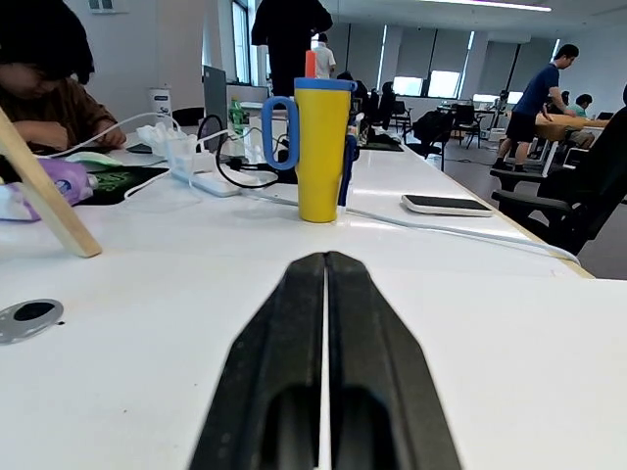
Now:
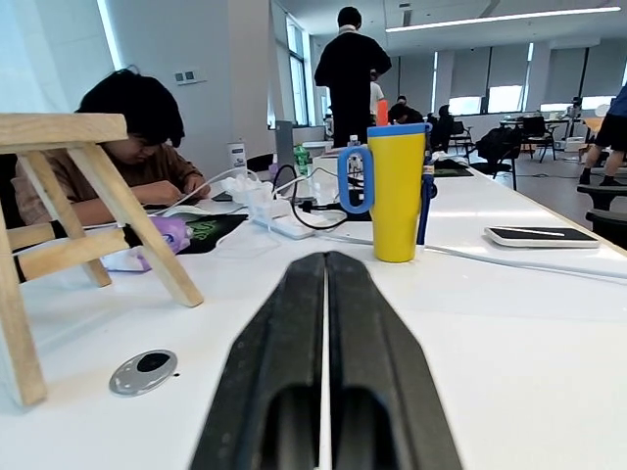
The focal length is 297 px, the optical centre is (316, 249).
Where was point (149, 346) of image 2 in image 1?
[30, 295]
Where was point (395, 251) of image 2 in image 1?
[318, 211]
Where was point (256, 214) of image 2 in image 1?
[175, 167]
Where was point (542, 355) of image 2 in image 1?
[427, 301]
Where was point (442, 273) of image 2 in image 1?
[358, 234]
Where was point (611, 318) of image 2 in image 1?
[490, 274]
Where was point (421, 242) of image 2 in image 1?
[342, 203]
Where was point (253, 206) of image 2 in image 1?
[172, 157]
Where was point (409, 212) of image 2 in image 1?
[332, 173]
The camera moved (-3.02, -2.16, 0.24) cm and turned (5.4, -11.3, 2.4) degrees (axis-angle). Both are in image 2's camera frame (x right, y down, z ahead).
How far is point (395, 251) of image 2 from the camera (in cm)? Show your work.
Match in image 1: (318, 211)
Lens distortion: small
Corrected for the turn = (318, 211) rotated by (-5.4, 11.3, -2.4) degrees = (376, 237)
Shift in x = 376 - 395 = -19 px
Pixels from centre = 376 - 316 = 60 px
Depth = (focal length * move right - pixels from centre * move ahead) / shift = (297 * (-3.02) - 60 * 0.24) / (-19) = (-896.94 - 14.4) / (-19) = -911.34 / (-19) = 48.0 cm
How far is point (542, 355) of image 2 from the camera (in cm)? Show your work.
Match in image 1: (427, 301)
Lens distortion: small
Corrected for the turn = (427, 301) rotated by (-5.4, 11.3, -2.4) degrees = (507, 331)
Shift in x = 507 - 542 = -35 px
Pixels from centre = 507 - 316 = 191 px
Depth = (focal length * move right - pixels from centre * move ahead) / shift = (297 * (-3.02) - 191 * 0.24) / (-35) = (-896.94 - 45.84) / (-35) = -942.78 / (-35) = 26.9 cm
